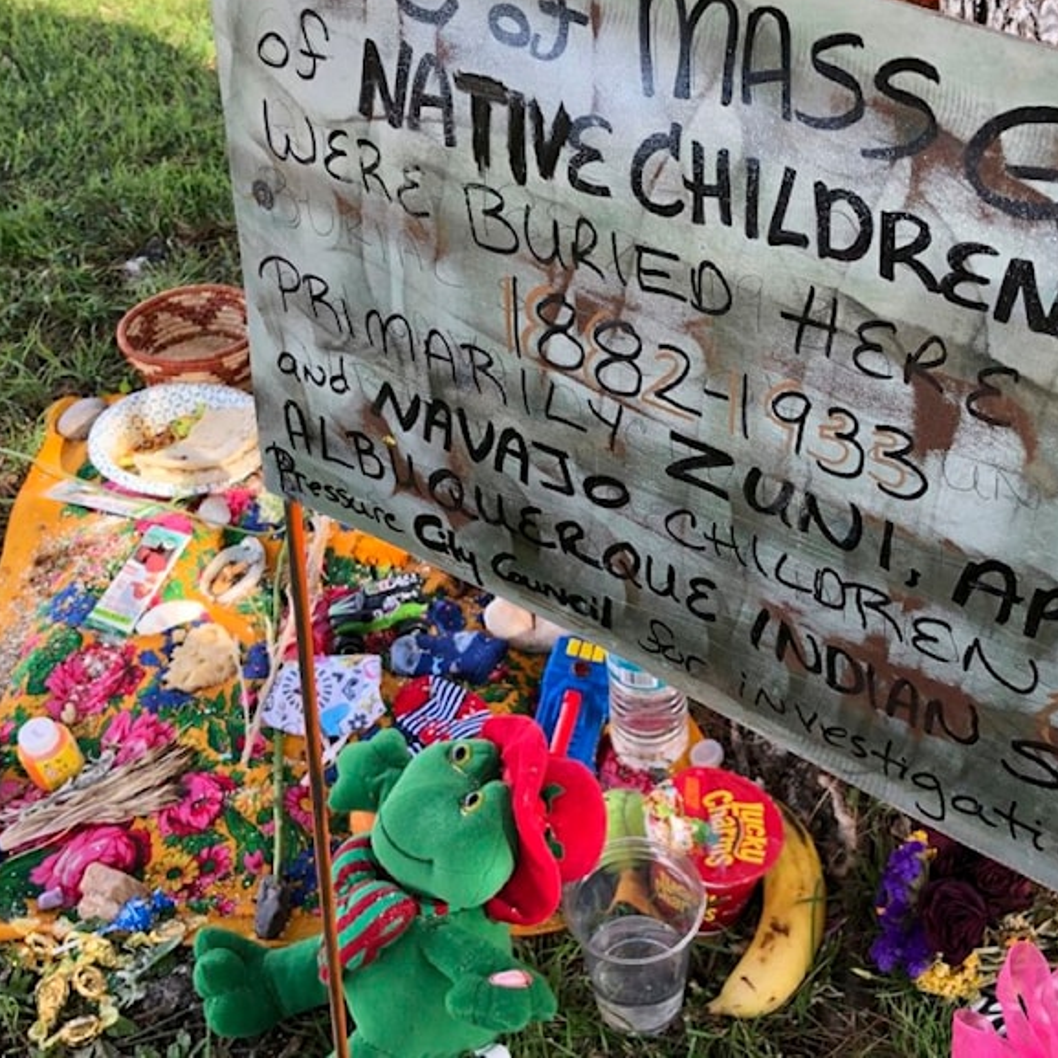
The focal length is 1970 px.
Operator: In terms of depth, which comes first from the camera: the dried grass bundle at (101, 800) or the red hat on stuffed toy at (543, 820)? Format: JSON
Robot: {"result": "red hat on stuffed toy"}
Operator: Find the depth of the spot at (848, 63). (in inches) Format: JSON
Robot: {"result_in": 38.2}
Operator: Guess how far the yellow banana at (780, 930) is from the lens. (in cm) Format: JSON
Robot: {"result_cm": 158.3}
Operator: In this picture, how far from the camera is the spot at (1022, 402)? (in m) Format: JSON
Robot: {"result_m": 1.001}
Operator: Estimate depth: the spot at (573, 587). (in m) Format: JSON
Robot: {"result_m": 1.212}
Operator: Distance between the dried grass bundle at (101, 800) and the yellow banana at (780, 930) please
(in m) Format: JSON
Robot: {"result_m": 0.586}
